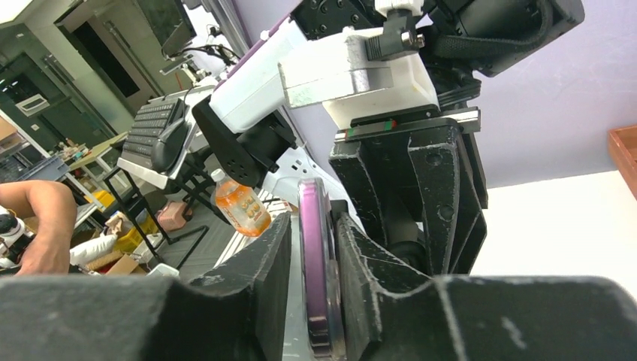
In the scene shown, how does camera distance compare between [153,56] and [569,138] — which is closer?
[569,138]

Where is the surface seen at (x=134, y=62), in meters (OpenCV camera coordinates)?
(-2.694, -1.767, 4.766)

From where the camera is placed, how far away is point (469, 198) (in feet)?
0.60

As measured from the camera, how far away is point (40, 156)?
2828mm

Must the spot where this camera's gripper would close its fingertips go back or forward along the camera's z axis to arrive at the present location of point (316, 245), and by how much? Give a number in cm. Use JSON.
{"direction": "back", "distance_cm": 3.1}

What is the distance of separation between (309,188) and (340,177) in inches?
2.58

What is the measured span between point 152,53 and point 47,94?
4.909 ft

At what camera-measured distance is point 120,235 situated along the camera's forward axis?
2698mm

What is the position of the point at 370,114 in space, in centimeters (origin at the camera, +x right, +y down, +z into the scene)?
(3.0, -3.7, 18.2)

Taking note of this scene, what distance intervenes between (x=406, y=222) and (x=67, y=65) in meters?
5.87

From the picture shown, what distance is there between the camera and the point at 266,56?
284mm

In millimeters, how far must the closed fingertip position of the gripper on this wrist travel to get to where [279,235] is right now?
41

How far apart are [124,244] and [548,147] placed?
9.822 ft

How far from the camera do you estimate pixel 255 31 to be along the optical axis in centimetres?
62.9

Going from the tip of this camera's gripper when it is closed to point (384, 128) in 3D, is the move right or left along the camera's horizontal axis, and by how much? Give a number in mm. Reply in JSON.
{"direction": "right", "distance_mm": 38}

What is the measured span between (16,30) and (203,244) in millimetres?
4236

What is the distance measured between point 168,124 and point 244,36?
22.5 cm

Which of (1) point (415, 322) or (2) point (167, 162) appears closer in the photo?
(1) point (415, 322)

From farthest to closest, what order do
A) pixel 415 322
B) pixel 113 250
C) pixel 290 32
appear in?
1. pixel 113 250
2. pixel 290 32
3. pixel 415 322

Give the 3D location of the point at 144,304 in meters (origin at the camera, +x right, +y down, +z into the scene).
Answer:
(-0.018, 0.012, 0.033)

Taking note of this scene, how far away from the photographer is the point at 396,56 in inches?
5.63

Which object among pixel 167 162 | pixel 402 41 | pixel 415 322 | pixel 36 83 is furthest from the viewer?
pixel 36 83

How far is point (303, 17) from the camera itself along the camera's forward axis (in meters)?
0.23

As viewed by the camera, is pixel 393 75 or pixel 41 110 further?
pixel 41 110

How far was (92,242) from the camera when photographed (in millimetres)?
2378

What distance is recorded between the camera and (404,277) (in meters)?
0.07

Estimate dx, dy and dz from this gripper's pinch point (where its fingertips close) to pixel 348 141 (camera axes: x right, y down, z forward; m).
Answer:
(0.019, -0.039, 0.032)
